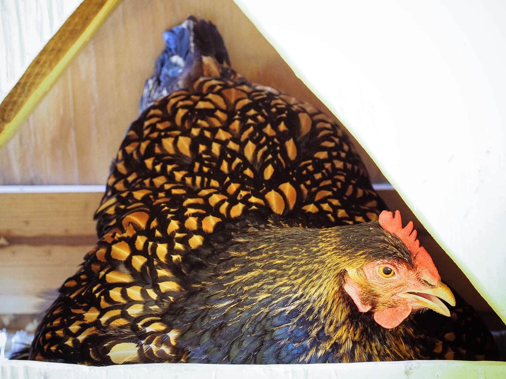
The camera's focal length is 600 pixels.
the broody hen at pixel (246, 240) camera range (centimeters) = 38.8
